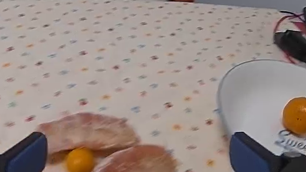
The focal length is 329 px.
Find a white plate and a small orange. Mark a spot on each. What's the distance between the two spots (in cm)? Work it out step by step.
White plate: at (249, 91), depth ≈ 35.0 cm
Small orange: at (80, 163), depth ≈ 23.9 cm
Gap across the image ≈ 17.3 cm
Depth gap = 35.0 − 23.9 = 11.1 cm
Total distance = √(gap across the image² + depth gap²) = √(17.3² + 11.1²) = 20.6 cm
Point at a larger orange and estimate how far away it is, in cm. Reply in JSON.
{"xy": [300, 115], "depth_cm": 30.4}
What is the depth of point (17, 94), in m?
0.313
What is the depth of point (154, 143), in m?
0.294
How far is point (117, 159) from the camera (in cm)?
24.5
